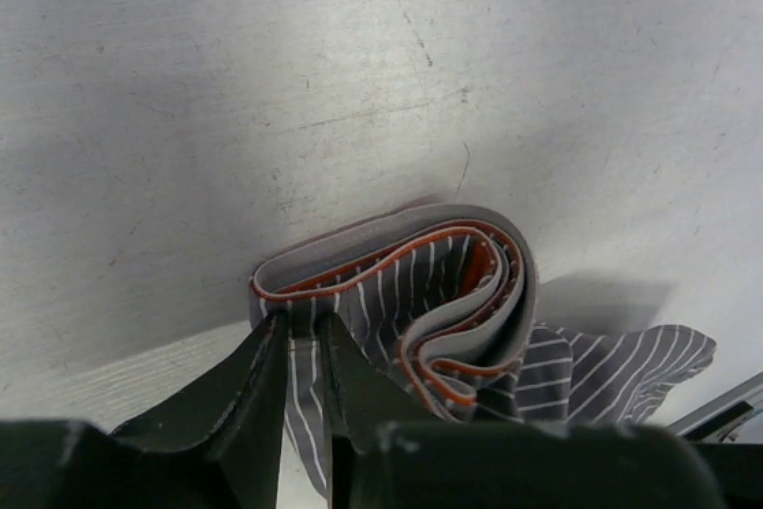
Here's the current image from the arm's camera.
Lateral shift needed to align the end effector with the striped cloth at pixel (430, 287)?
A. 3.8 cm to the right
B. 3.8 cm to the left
A
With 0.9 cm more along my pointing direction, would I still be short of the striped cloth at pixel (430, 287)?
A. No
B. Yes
B
